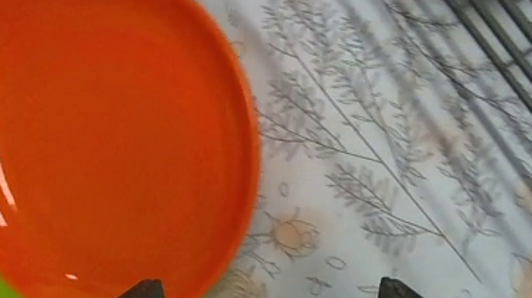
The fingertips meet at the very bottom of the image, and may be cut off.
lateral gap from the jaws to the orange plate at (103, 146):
Left: 7.3 cm
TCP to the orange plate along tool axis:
10.3 cm
